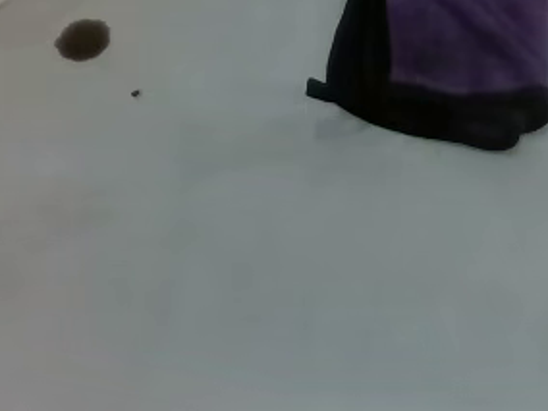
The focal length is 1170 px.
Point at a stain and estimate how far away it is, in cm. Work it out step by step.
Location: (83, 41)
Endpoints: (56, 40), (109, 40)
Span in the image = 109 - 56 = 53 px
True span ~ 2.6 cm
Distance from the camera = focal length * true span / span in the image = 1170 * 2.6 / 53 = 57.4 cm
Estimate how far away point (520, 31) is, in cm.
58.8
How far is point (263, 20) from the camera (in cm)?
60.4
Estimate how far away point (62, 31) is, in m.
0.599
